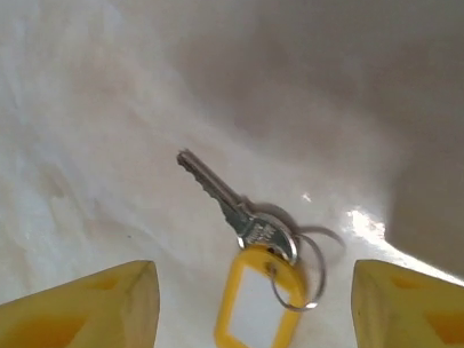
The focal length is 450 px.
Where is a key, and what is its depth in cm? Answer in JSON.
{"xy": [256, 227], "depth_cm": 11.9}
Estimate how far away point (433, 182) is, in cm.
9.3
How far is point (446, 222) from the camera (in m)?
0.09
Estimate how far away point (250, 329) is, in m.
0.13
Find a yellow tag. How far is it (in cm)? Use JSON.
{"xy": [254, 332], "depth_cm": 12.8}
